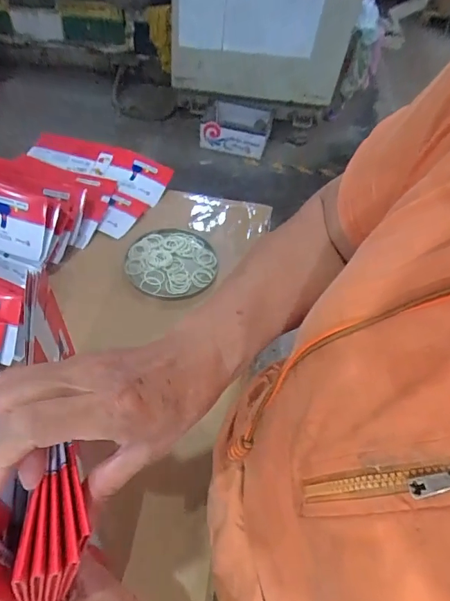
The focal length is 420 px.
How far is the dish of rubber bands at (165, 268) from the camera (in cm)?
78.5
